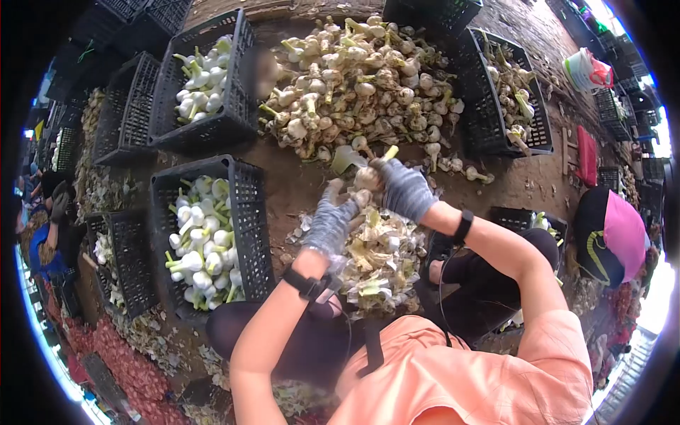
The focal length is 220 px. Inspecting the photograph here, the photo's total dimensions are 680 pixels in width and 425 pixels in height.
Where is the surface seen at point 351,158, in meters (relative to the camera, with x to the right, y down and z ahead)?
(0.011, -0.170, 0.623)

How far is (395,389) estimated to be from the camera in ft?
0.657

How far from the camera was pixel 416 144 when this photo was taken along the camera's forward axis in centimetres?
69.8

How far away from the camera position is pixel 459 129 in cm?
67.9

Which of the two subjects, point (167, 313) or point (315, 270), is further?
point (167, 313)

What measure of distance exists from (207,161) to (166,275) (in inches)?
14.68

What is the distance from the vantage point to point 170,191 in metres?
0.518

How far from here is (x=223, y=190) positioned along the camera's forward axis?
0.540 metres

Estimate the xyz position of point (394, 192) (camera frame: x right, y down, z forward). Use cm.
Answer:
(7.9, -4.0, 36.0)

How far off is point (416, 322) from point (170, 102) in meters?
0.960

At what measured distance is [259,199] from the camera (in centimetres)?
64.7

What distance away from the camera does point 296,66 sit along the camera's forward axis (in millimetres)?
629

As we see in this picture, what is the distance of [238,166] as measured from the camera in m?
0.488

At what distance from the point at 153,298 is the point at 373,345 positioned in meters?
1.030

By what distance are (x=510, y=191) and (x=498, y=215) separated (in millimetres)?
189

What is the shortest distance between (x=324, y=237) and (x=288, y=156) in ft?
1.482

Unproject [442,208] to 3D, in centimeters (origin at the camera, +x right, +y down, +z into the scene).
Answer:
(15.6, -1.2, 33.4)

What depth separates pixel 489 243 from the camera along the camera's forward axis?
29.2cm

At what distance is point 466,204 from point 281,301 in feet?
2.295
